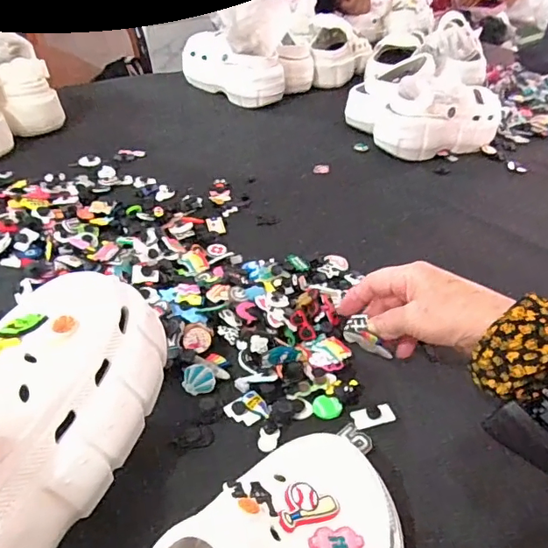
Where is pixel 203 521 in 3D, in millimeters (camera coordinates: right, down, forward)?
(-31, 109, 216)

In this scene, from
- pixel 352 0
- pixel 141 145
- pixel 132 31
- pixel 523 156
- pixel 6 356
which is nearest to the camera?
pixel 6 356

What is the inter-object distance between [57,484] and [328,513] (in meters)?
0.144

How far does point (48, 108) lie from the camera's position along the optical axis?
0.755 metres

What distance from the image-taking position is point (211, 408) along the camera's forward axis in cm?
39.1

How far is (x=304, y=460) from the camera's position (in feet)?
0.924

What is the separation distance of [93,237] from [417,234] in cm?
40.5

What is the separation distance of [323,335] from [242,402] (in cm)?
10.3

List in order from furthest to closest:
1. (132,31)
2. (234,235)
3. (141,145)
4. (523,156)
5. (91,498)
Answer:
1. (132,31)
2. (523,156)
3. (141,145)
4. (234,235)
5. (91,498)

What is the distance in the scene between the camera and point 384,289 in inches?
16.10

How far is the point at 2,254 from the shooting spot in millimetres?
522

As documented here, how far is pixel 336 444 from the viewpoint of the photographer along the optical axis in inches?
11.70

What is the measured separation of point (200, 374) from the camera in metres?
0.411

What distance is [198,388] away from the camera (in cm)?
40.5

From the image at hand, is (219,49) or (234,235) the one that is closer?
(234,235)

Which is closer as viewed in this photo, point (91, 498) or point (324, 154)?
point (91, 498)

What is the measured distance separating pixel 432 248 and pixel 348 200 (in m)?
0.136

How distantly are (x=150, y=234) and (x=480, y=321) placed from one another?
372mm

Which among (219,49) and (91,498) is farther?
(219,49)

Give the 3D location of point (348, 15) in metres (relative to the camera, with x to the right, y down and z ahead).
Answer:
(0.203, -0.702, 1.334)

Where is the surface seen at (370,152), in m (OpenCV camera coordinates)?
(0.160, -0.201, 0.816)

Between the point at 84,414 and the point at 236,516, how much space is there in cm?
10.8

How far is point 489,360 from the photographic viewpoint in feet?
1.105
